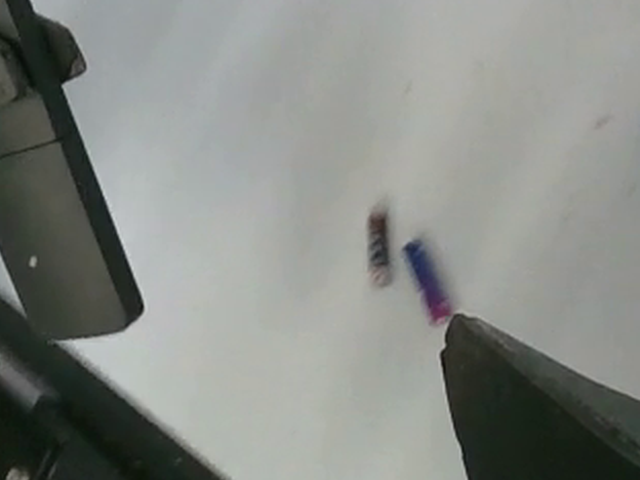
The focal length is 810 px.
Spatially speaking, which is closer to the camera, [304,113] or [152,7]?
[304,113]

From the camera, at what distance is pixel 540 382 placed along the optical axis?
0.11 m

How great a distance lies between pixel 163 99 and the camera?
547mm

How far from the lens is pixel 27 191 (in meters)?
0.21

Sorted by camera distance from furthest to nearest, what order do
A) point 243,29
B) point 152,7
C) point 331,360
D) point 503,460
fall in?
point 152,7, point 243,29, point 331,360, point 503,460

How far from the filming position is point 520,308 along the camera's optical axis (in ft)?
1.25

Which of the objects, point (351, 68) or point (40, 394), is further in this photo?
point (40, 394)

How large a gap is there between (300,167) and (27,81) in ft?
0.92

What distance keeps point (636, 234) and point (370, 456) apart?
161 millimetres

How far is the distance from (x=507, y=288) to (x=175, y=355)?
206 millimetres

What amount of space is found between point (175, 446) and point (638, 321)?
26.5 cm

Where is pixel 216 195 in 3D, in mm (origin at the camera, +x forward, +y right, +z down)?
(498, -65, -28)

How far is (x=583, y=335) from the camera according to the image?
36.5 centimetres

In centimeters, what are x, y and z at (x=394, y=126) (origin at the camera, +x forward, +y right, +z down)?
(44.3, 4.0, -6.2)

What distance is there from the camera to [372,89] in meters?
0.46

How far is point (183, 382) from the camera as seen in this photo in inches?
18.72

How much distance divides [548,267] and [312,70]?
0.19m

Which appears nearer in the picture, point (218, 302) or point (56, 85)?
point (56, 85)

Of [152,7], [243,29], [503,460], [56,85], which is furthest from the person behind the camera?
[152,7]

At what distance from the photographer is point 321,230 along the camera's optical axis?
1.478 feet

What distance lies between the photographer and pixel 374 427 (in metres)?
0.41

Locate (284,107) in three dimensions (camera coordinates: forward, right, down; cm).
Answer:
(48.8, -2.3, -8.0)

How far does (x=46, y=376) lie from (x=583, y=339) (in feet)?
1.18
